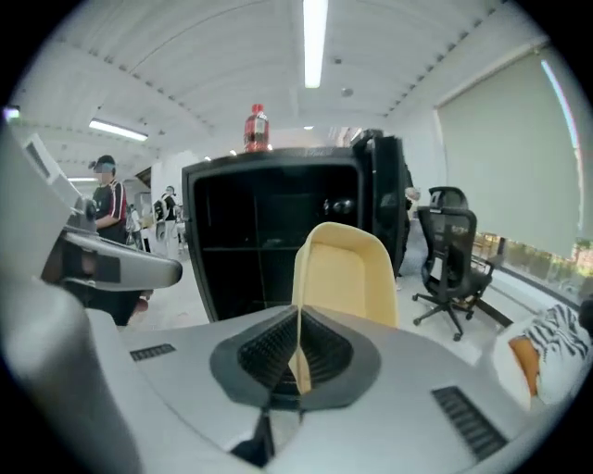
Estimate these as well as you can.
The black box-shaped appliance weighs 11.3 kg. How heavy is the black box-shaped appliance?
11.3 kg
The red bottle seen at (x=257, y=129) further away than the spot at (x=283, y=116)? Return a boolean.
false
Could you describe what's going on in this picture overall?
A gripper holds a pale yellow, tray-like container in front of a black box-shaped appliance with a dark, open interior. Around it is a bright white room with strip lights on the ceiling, a black mesh chair by the window and a few people in the background.
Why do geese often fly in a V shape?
Flying in a V helps geese save energy by using the lift from the bird in front.
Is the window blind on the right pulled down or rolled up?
Pulled down
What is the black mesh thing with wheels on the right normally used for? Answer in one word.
Sitting
